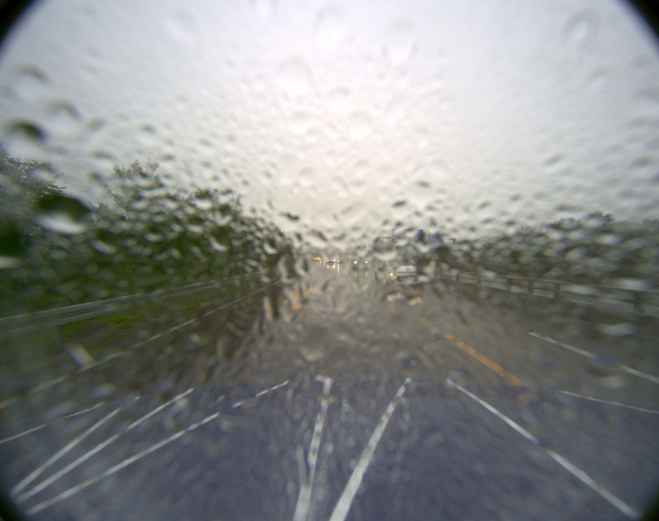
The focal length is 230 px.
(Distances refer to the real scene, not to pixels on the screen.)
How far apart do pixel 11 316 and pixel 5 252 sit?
255 centimetres

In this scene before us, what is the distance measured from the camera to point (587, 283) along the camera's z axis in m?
11.7

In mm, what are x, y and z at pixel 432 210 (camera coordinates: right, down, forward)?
(29840, -15253, 67624)

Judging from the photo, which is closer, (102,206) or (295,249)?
(102,206)

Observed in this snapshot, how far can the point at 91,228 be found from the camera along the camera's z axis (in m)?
9.54

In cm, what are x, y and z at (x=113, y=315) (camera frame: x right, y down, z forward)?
(-477, 113, 507)

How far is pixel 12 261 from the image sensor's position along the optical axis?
6.76m

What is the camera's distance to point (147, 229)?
11.0 metres

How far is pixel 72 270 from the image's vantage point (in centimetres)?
863

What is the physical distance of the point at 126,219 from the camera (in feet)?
37.7

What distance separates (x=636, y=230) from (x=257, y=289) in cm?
4921

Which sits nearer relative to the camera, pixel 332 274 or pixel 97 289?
pixel 97 289

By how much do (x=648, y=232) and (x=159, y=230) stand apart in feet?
164

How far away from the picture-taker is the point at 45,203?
26.2 feet

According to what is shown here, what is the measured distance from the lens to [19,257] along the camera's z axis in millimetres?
6702

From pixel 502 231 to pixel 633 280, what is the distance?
52237 millimetres

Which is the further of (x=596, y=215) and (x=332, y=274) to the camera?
(x=596, y=215)

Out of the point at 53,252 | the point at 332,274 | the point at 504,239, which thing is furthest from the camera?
the point at 504,239

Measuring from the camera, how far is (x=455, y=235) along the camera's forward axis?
6895 centimetres

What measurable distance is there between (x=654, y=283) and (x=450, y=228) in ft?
204

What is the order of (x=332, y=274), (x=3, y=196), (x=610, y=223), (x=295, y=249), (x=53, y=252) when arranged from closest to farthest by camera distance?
(x=3, y=196) < (x=53, y=252) < (x=332, y=274) < (x=610, y=223) < (x=295, y=249)

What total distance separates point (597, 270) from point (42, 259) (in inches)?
911

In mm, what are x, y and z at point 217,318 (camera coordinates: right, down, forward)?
(-3416, 1671, 6986)
